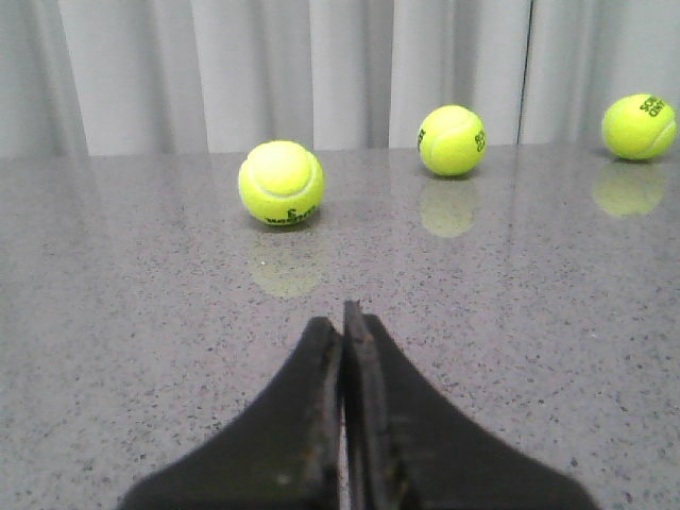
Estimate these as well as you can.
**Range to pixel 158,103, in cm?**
66.2 cm.

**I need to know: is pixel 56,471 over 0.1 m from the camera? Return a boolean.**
True

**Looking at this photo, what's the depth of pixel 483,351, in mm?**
266 mm.

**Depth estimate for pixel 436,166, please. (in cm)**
52.0 cm.

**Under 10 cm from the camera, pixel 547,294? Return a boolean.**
False

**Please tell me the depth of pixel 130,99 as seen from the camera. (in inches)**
25.6 in.

